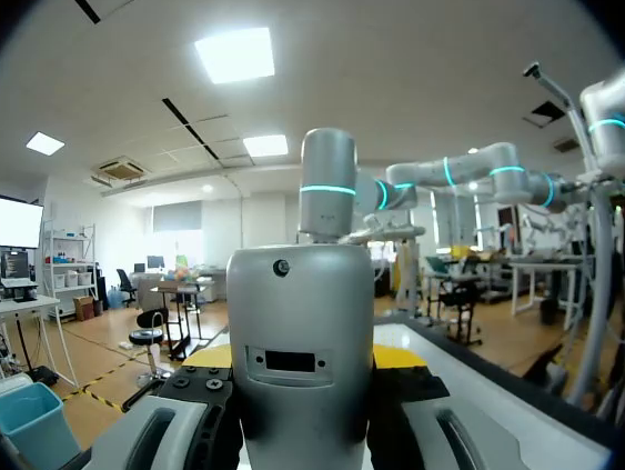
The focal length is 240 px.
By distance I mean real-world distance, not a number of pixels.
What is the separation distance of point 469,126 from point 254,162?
137.32 inches

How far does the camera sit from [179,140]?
8.782ft

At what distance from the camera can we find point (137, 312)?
336.8cm

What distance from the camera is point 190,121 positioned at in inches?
91.10

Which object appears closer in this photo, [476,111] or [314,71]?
[314,71]

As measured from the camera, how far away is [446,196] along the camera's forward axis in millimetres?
4427

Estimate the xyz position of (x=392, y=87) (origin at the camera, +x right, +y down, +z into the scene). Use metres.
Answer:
(0.829, -1.540, 1.994)

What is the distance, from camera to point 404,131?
2926 millimetres

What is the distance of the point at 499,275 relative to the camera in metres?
3.656

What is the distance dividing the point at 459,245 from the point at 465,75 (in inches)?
136.99

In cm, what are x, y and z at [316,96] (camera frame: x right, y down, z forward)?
(5.2, -148.5, 220.3)

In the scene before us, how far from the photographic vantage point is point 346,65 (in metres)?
1.712

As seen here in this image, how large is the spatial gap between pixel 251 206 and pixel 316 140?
186.11 inches

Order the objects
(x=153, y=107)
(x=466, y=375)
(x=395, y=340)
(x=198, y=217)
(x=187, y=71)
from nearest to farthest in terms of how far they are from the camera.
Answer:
(x=466, y=375) < (x=395, y=340) < (x=187, y=71) < (x=153, y=107) < (x=198, y=217)

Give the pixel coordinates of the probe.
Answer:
(302, 337)

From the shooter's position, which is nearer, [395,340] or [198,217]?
[395,340]

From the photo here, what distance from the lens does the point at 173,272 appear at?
6.479 feet

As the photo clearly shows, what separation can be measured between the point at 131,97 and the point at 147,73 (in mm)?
401
